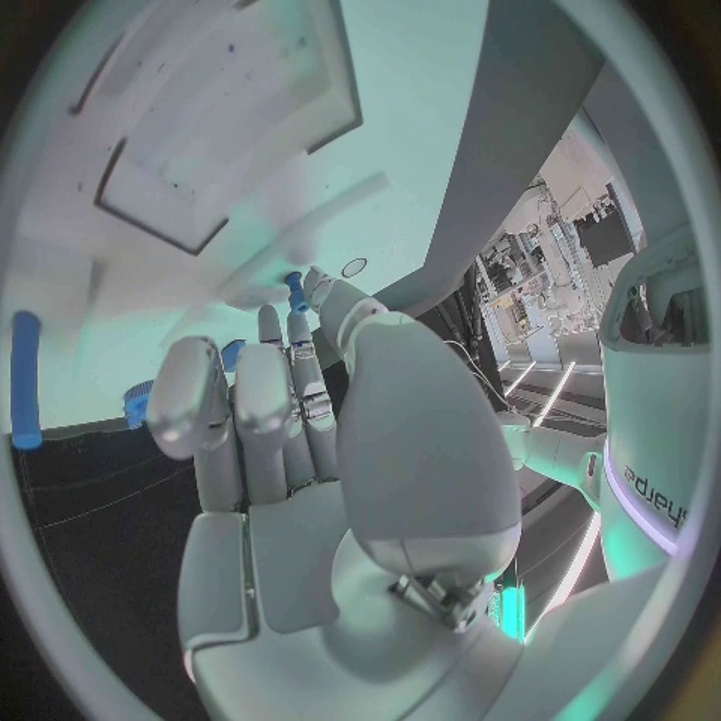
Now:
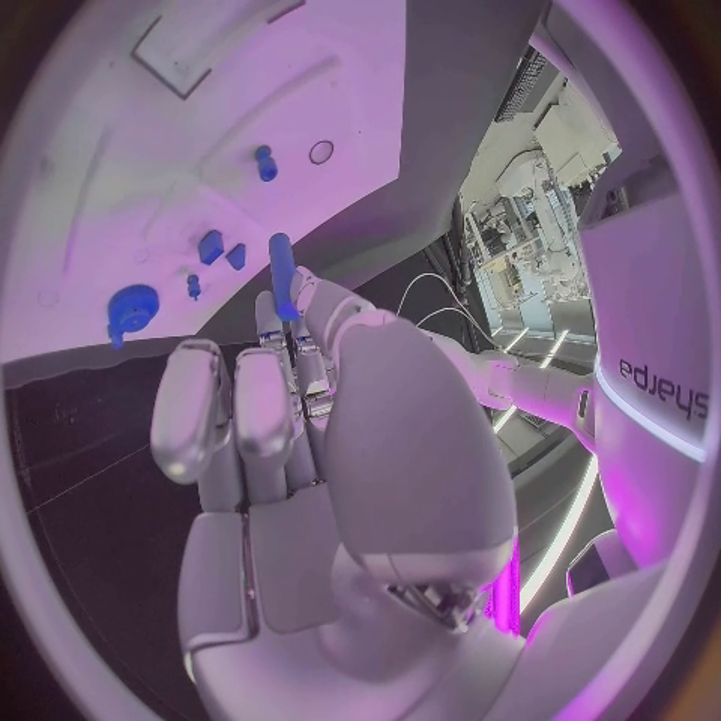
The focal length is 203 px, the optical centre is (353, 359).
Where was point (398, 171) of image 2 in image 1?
[424, 261]
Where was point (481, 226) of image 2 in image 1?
[487, 262]
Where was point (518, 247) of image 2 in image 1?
[525, 282]
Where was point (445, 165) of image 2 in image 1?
[468, 245]
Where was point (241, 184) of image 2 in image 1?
[267, 300]
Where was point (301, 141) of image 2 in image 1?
[334, 259]
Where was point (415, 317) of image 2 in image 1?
hidden
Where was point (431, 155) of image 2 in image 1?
[458, 241]
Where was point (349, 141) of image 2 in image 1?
[382, 249]
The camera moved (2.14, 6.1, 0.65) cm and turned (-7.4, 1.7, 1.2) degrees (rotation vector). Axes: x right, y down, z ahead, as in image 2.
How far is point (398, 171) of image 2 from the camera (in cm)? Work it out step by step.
Match in image 1: (424, 261)
Lens distortion: too large to triangulate
Depth by eye: about 20.8 cm
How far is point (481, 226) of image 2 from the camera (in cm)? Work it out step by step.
Match in image 1: (487, 262)
Lens distortion: too large to triangulate
Depth by eye: about 268.9 cm
